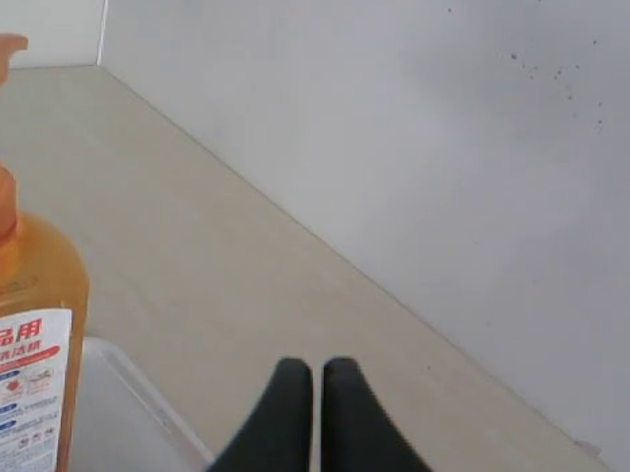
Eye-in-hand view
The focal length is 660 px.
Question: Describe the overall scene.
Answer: An orange bottle with a printed white label stands at the left, next to a pale, translucent-looking item on a beige surface. A pale grey wall rises behind the surface on the right. Two dark gripper fingers reach in from the bottom edge.

Question: I need to know which of point (x=189, y=287) and point (x=494, y=461) is farther from the camera.
Answer: Point (x=189, y=287)

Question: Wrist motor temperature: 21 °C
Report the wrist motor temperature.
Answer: The wrist motor temperature is 21 °C.

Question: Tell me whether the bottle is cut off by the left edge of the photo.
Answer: Yes, part of the bottle is outside the left edge of the photo.

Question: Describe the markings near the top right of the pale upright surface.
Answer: Small, scattered dark specks

Question: Could you figure out which of point (x=126, y=236) and the pale wall at (x=467, y=134) is farther away?
Answer: Point (x=126, y=236)

